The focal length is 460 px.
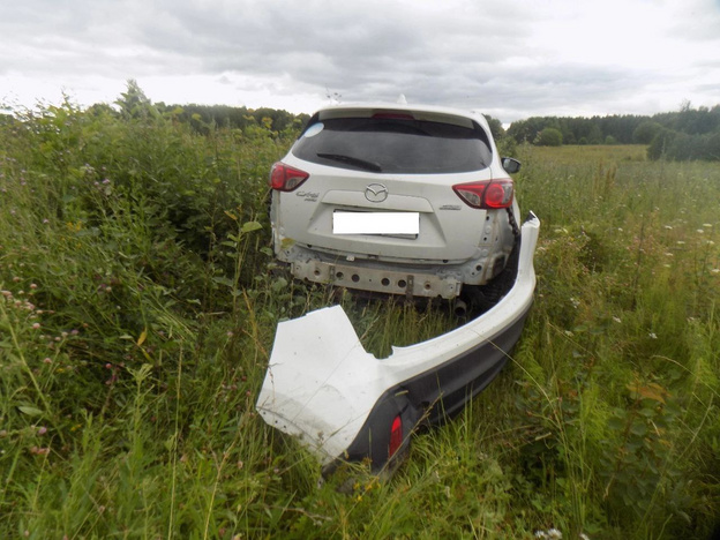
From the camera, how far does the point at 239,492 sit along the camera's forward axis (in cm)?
151

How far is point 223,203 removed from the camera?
371 centimetres

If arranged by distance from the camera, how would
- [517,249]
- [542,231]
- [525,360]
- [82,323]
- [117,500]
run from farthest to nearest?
1. [542,231]
2. [517,249]
3. [525,360]
4. [82,323]
5. [117,500]

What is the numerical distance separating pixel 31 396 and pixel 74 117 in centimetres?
345

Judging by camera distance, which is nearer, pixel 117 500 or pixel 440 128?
pixel 117 500

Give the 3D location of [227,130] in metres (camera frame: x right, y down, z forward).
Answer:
(-1.61, -1.69, 5.58)

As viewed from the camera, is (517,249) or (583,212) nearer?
(517,249)

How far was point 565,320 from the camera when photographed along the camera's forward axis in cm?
341

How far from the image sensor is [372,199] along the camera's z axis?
113 inches

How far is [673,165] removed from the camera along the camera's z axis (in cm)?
883

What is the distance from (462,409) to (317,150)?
193 centimetres

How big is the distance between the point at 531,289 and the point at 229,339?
190cm

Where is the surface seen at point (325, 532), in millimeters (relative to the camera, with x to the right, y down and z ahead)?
(-109, 838, 1463)

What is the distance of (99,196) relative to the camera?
123 inches

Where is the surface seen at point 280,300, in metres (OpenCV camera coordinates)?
(-0.51, 0.20, 2.97)

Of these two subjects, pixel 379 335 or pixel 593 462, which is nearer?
pixel 593 462

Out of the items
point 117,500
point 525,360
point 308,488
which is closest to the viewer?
point 117,500

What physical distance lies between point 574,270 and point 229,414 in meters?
3.29

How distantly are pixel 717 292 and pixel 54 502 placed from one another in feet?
13.0

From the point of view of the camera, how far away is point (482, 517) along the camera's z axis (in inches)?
66.3

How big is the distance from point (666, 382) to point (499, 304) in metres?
0.98

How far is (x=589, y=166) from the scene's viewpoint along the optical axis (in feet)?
28.7

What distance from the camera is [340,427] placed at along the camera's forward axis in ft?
5.43
